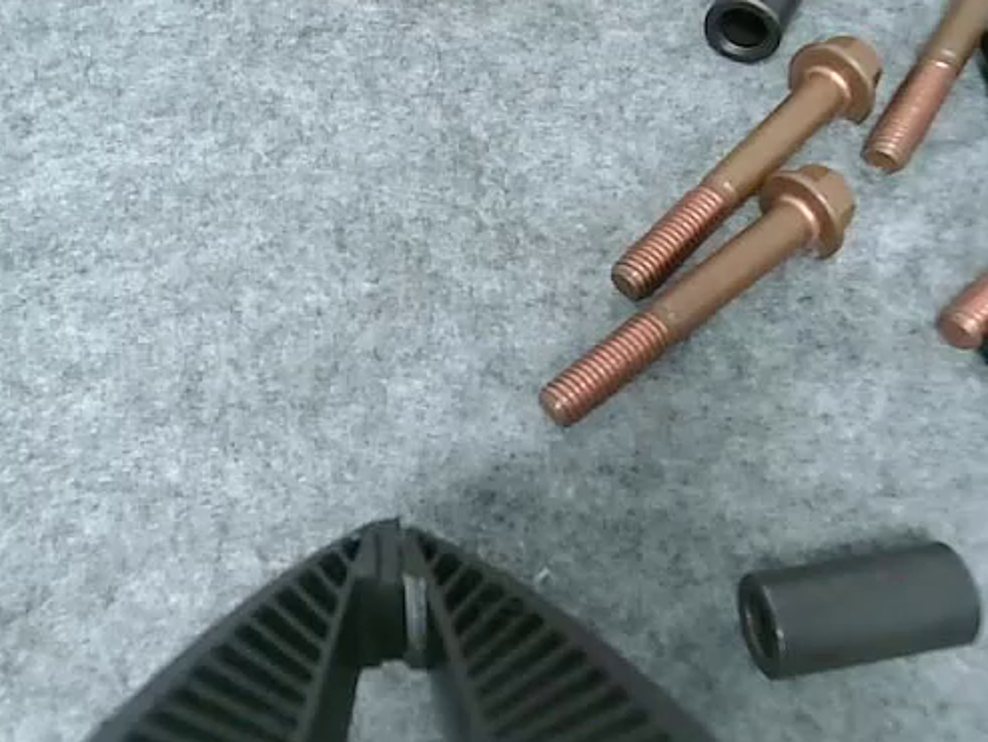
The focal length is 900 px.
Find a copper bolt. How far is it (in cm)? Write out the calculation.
Pixel: (808, 203)
Edges: (582, 418), (841, 179)
Apparent size = sqrt((841 - 582)^2 + (418 - 179)^2) = 352 px
Actual size ≈ 7.0 cm
Distance = focal length * actual size / apparent size = 900 * 7.0 / 352 = 17.9 cm
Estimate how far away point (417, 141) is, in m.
0.209
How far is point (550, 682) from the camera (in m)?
0.098
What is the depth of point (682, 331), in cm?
17.7
